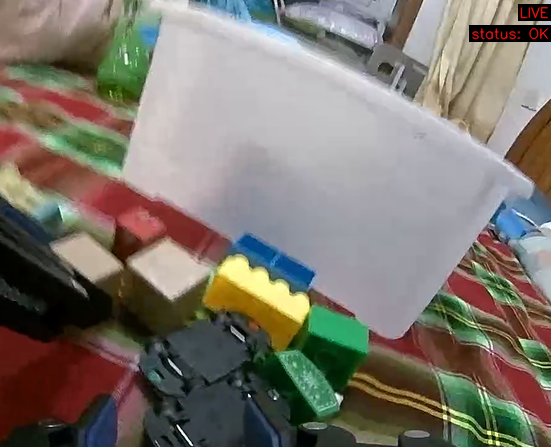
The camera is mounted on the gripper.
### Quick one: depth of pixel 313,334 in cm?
20.6 cm

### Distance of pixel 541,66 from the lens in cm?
182.5 cm

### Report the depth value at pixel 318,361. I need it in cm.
20.9 cm

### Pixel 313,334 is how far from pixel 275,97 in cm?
14.5 cm

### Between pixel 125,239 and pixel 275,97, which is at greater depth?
pixel 275,97

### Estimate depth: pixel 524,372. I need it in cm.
36.0 cm

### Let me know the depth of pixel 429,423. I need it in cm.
22.3 cm

